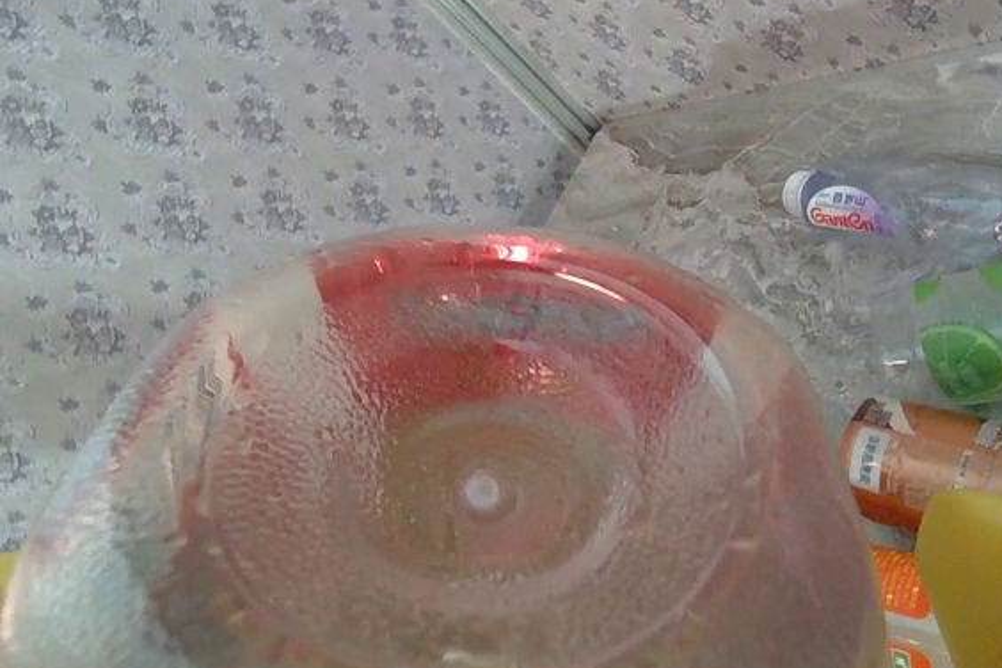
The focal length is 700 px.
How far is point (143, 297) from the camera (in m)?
0.60
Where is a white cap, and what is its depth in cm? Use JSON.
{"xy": [791, 192], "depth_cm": 47.9}
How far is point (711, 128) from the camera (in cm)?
66.5
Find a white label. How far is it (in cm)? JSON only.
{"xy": [871, 445], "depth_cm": 31.4}
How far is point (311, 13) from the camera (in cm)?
67.8
